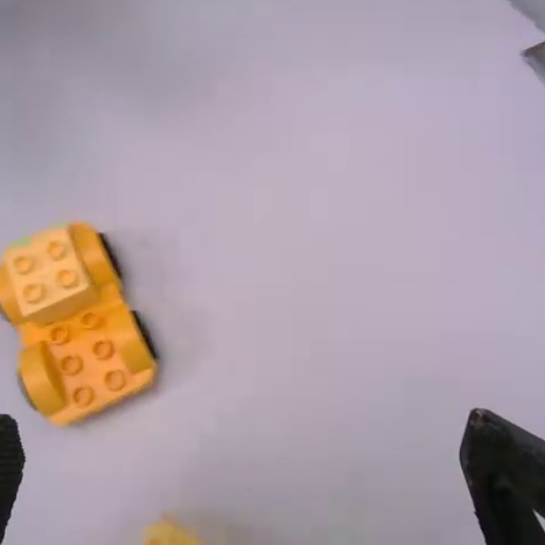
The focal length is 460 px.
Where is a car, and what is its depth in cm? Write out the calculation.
Position in the image: (71, 323)
Edges: (31, 237), (103, 408)
Size in the image = √((103 − 31)² + (408 − 237)²) = 186 px
Actual size ≈ 8.8 cm
Distance from the camera = focal length × actual size ÷ size in the image = 460 × 8.8 ÷ 186 = 21.8 cm
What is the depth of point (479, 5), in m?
0.340
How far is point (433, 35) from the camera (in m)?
0.326
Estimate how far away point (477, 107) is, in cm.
30.1
